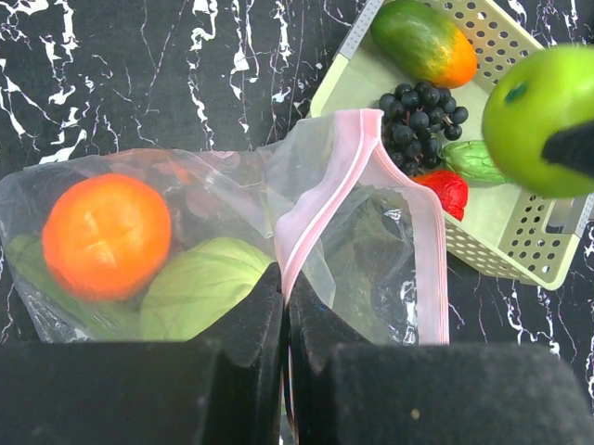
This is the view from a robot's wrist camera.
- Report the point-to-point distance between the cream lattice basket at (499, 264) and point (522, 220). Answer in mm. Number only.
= 94
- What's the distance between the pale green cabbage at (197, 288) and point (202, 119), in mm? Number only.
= 166
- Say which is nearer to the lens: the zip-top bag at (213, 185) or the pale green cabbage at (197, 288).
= pale green cabbage
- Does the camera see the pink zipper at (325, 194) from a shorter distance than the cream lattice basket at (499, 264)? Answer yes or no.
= yes
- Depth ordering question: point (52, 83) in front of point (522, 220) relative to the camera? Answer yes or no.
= yes
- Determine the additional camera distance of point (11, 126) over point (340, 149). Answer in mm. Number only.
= 178
